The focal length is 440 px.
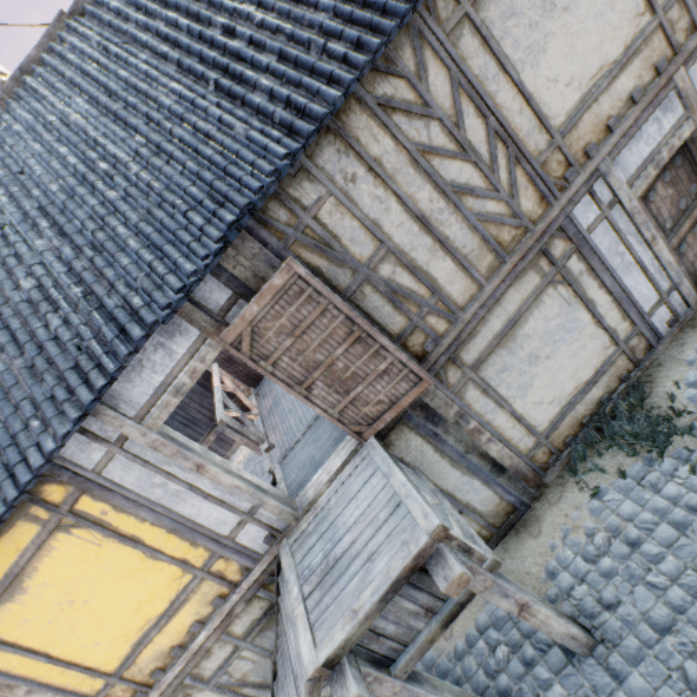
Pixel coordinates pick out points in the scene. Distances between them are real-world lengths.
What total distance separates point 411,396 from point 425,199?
2.25 metres

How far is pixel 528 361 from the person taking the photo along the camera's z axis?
6.08m

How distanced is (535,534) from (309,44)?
22.1ft

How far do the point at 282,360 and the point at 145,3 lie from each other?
4.58 m

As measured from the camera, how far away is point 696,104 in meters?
5.70

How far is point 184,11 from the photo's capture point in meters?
5.10

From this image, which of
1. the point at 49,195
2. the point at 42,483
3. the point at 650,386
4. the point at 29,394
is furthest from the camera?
the point at 650,386

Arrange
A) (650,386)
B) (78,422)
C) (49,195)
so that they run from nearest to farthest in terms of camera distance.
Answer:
(78,422), (49,195), (650,386)

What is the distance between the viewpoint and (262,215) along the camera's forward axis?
4537 millimetres

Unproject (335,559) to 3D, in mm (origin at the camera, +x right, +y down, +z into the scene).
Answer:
(-141, 2250, 4636)

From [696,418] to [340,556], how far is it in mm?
4941

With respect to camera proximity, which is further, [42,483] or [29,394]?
[42,483]

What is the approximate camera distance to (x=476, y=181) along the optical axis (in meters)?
5.16

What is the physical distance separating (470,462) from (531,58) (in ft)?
16.2

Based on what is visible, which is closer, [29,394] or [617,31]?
[29,394]

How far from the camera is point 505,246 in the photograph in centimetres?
550

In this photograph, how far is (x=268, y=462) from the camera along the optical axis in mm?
7459

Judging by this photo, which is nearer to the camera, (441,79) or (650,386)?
(441,79)

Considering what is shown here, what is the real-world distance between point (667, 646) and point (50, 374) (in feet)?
22.6

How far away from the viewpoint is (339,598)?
4252 mm

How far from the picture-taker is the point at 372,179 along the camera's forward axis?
480 cm

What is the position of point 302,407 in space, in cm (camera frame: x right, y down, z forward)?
(-83, 106, 785)

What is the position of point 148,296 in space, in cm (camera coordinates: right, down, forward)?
(-182, -46, 403)
